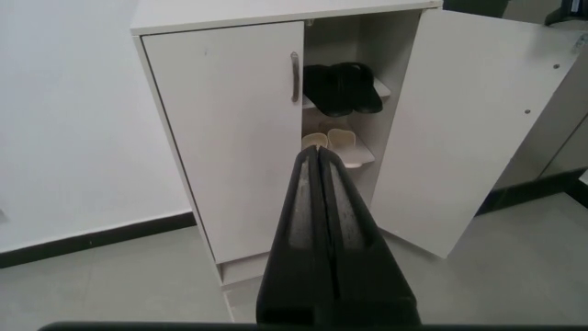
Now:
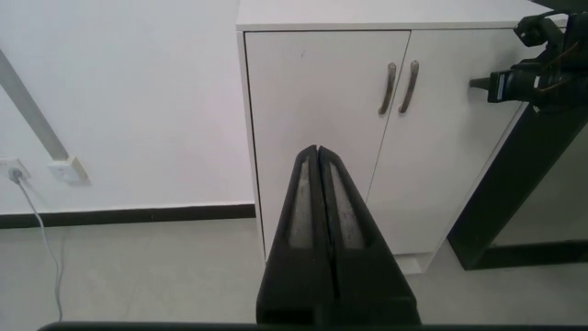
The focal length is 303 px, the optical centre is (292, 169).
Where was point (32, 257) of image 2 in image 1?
out of view
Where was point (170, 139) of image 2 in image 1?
[96, 157]
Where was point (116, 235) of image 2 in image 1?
[51, 270]
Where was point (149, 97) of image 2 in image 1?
[63, 116]
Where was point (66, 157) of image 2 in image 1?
out of view
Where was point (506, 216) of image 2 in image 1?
hidden
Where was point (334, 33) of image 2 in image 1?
[232, 29]
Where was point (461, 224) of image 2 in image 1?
hidden
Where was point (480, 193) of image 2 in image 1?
hidden
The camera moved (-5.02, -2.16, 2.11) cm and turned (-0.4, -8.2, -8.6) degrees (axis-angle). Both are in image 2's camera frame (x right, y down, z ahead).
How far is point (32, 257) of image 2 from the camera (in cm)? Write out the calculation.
Match in image 1: out of view, so can't triangulate
Depth by eye ≈ 95.5 cm
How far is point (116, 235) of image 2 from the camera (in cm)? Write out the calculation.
Match in image 1: (51, 270)
Lens distortion: small
Corrected for the turn = (51, 270) rotated by (0.4, 8.2, 8.6) degrees = (105, 228)
Disparity in x = 105 − 116 = -11 px
Pixels from centre = 105 − 292 = -187 px
Depth = (focal length × move right − pixels from centre × move ahead) / disparity = (303 × (-5.02) − (-187) × 2.11) / (-11) = (-1521.06 − (-394.57)) / (-11) = -1126.49 / (-11) = 102.4 cm
